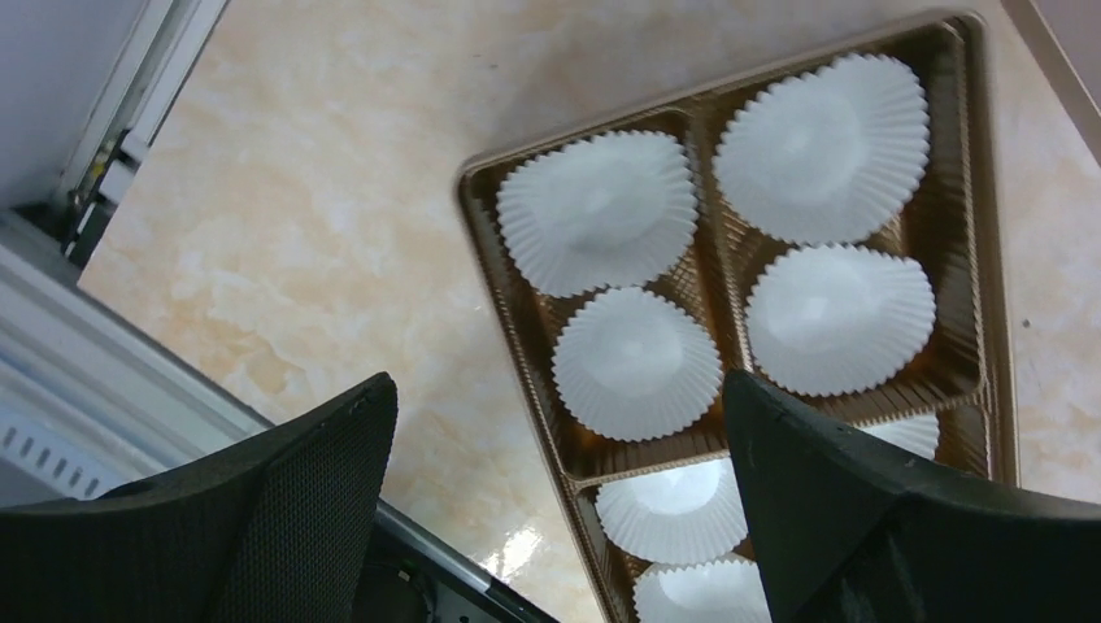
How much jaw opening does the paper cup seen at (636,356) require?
About 7.8 centimetres.
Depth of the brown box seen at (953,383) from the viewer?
About 24.8 centimetres.
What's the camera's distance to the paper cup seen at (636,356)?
About 27.3 centimetres.
